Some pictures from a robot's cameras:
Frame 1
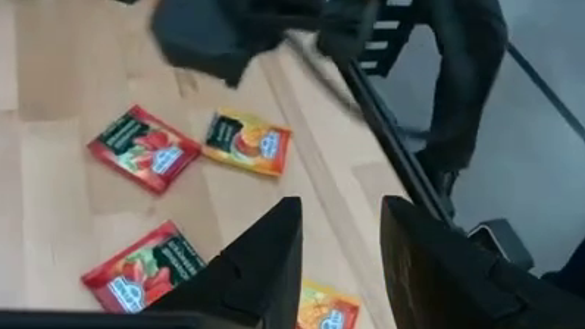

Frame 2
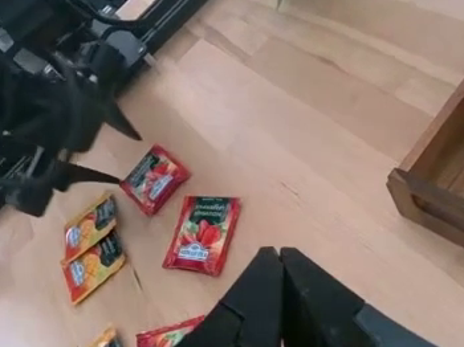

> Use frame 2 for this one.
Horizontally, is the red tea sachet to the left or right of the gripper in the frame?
Left
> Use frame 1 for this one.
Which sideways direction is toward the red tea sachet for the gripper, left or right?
Left
